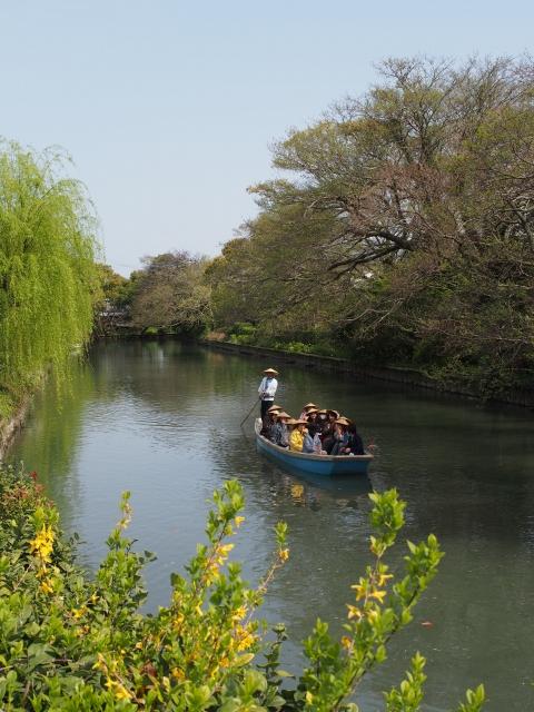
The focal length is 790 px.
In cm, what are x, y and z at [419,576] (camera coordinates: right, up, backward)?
(59, -86, -308)

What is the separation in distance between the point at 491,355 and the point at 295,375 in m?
16.5

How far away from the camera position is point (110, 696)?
2.88 meters

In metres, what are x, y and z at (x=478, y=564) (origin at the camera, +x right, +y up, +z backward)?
(2.83, -2.79, -10.62)

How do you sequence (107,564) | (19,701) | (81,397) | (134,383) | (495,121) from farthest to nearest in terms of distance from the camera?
(134,383) > (81,397) > (495,121) > (107,564) > (19,701)

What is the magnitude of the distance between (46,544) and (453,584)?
6726 millimetres

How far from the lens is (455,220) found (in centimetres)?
2434

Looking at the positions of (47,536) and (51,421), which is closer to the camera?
(47,536)

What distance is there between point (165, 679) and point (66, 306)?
1583 cm

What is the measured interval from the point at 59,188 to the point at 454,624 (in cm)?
1431

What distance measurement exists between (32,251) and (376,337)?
19893mm

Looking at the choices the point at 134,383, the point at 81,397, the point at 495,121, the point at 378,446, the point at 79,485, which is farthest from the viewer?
the point at 134,383

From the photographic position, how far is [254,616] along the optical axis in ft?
29.1

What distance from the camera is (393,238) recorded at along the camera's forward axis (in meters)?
30.3

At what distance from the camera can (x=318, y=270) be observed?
104 feet

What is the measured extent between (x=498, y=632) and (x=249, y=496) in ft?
22.3

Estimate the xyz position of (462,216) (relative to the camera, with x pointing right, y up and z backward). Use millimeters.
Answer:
(5888, 4210, -23938)

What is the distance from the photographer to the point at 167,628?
4.01 m

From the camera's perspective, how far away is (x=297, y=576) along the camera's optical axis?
10203 mm

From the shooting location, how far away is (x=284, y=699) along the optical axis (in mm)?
3744

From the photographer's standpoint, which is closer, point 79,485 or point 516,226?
point 79,485

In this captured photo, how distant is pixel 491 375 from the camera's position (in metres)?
24.9

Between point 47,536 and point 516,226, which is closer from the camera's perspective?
point 47,536
